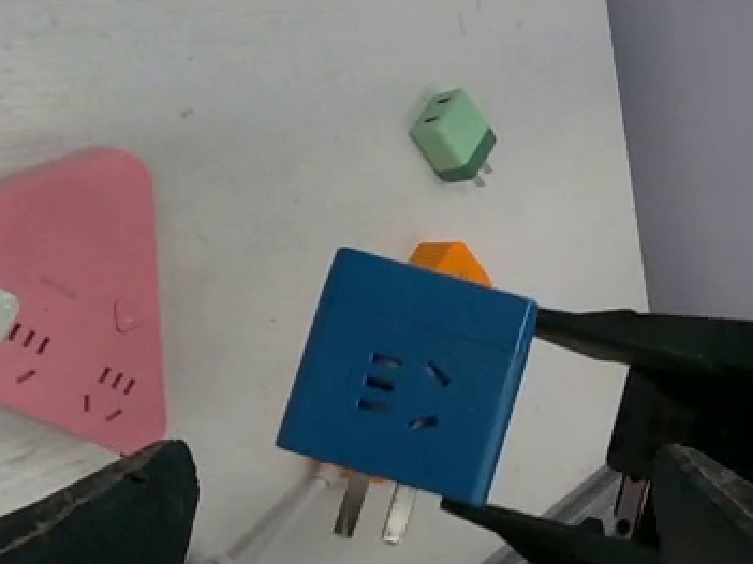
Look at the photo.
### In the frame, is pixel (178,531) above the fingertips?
No.

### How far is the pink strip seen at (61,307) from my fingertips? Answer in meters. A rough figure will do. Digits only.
0.25

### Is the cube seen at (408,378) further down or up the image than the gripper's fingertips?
Up.

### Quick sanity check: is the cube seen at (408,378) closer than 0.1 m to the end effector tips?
Yes.

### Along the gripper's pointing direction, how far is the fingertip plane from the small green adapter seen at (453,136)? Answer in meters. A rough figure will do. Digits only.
0.37

